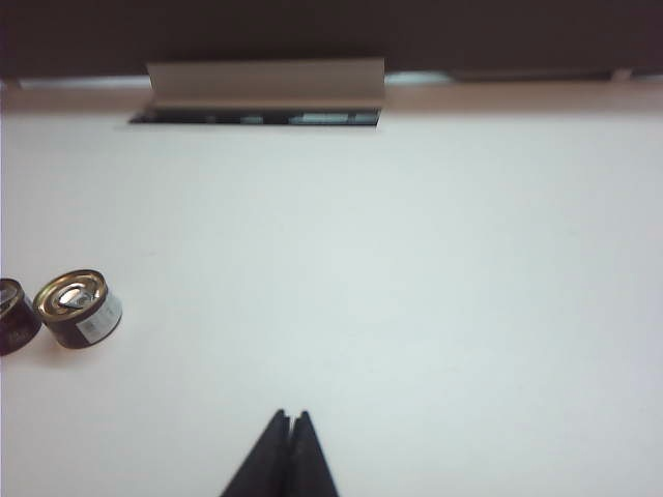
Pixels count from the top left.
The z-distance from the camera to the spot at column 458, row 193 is 48.0cm.
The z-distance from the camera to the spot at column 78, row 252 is 47.0cm.
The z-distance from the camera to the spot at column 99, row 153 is 62.8cm.
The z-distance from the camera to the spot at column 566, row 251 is 40.2cm.
